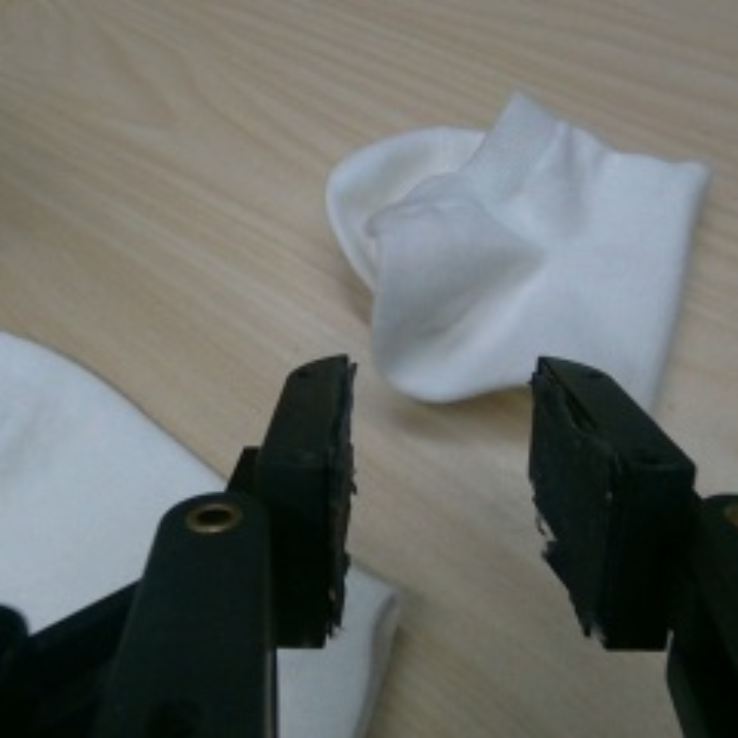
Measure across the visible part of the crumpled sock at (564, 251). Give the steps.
Physical size: about 9.0 cm
Opposite edges: (341, 245), (688, 255)
Apparent size = sqrt((688 - 341)^2 + (255 - 245)^2) = 347 px
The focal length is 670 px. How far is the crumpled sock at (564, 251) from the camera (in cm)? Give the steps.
Depth = focal length * physical size / apparent size = 670 * 9.0 / 347 = 17.4 cm
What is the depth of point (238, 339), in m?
0.186
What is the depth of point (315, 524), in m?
0.073
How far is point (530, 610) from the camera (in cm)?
14.5
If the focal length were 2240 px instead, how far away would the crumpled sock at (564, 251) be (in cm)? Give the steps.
Depth = focal length * physical size / apparent size = 2240 * 9.0 / 347 = 58.1 cm
